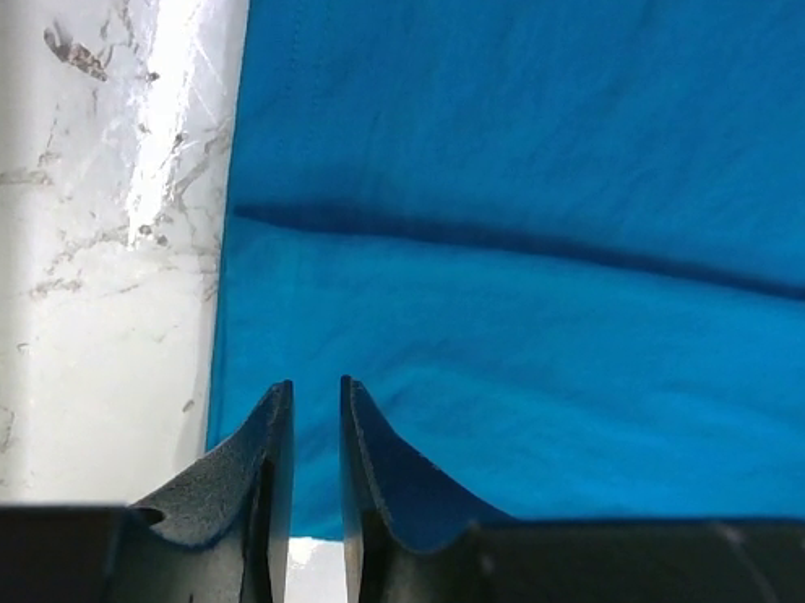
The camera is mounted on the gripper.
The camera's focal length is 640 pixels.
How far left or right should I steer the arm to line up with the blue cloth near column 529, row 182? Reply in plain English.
Taken left-right from the claw, the blue cloth is located 57 mm to the right.
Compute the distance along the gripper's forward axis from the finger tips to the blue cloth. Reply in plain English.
The fingertips would draw even with the blue cloth after a forward move of 54 mm.
